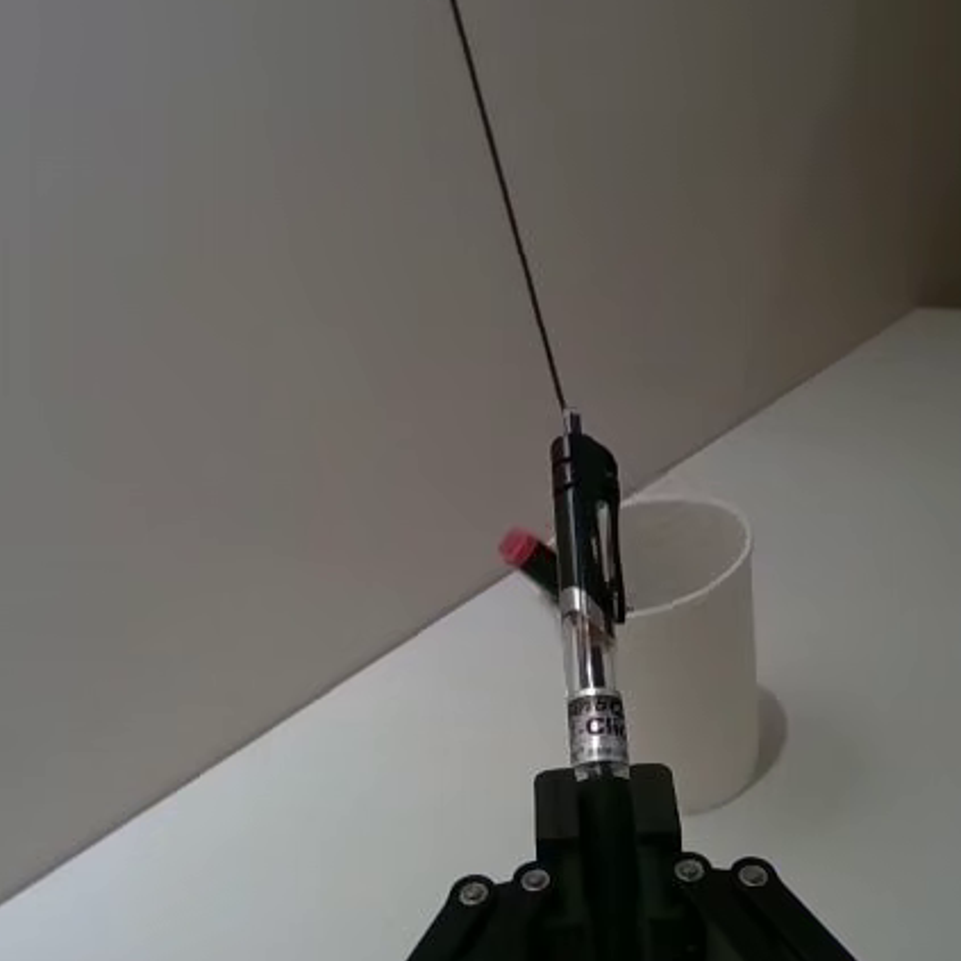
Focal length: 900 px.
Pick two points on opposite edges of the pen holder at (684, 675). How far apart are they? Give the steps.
Physical size ≈ 13.1 cm
Opposite edges: (680, 497), (693, 813)
Size in pixels = √((693 − 680)² + (813 − 497)²) = 316 px
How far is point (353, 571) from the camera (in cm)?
52.5
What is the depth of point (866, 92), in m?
0.72
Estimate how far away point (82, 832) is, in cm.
44.9
